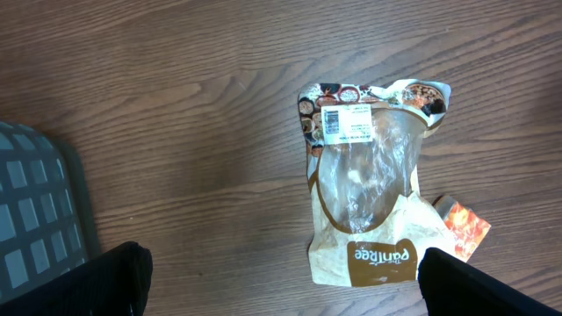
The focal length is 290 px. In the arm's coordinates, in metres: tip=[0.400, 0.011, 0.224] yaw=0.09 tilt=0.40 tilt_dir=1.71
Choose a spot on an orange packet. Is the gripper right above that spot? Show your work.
Orange packet: at (469, 227)
Spot straight below the gripper: (285, 177)
Gap right in the image ≈ 0.193 m
Gap up in the image ≈ -0.047 m
Image right, in the arm's axes = (cos(yaw), sin(yaw)) = (cos(0.09), sin(0.09)) = (0.996, 0.090)
Image up, in the arm's axes = (-sin(yaw), cos(yaw)) = (-0.090, 0.996)
Move = gap right × image right + gap up × image up = 0.193 × (0.996, 0.090) + (-0.047) × (-0.090, 0.996) = (0.196, -0.029) m
New position = tip + move = (0.400, 0.011) + (0.196, -0.029) = (0.596, -0.018) m
Length of the move = √(0.196² + (-0.029)²) = 0.198 m
Lined up (within 0.02 m)? 0.198 ≥ 0.02, so no
